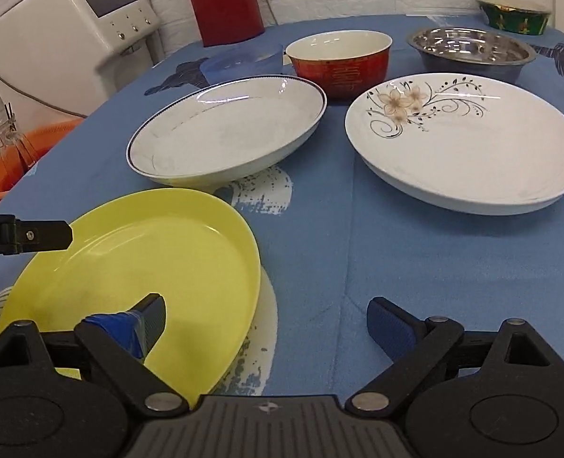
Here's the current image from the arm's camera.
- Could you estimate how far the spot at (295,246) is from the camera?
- 208mm.
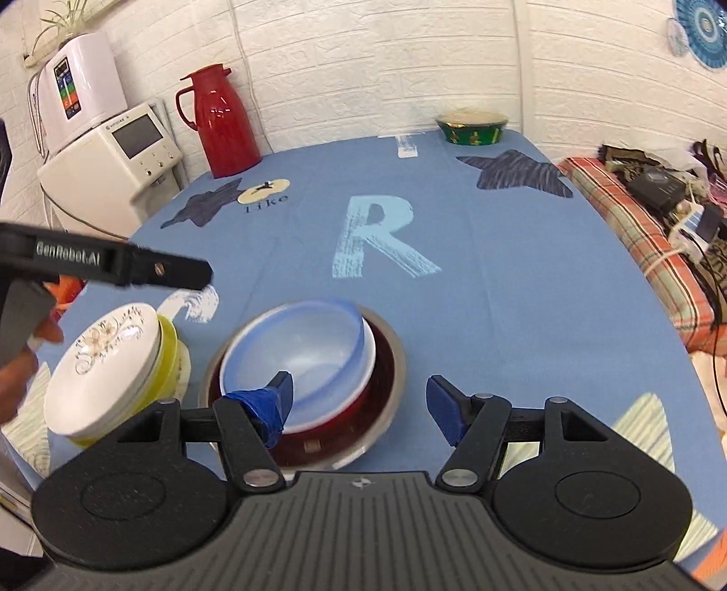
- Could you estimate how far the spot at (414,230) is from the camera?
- 414mm.
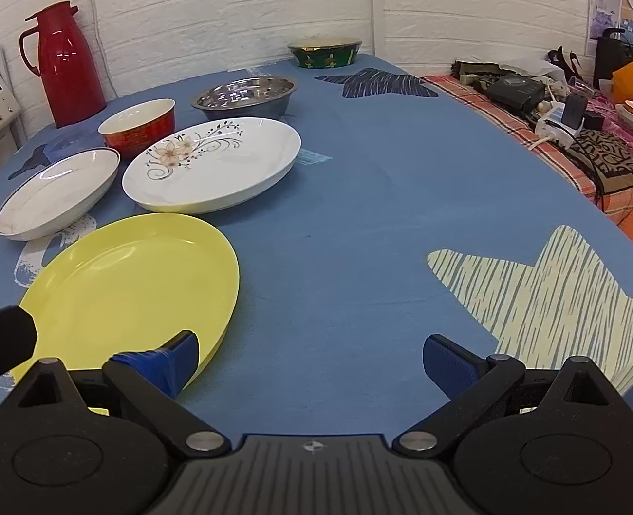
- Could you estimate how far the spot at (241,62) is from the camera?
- 787mm.
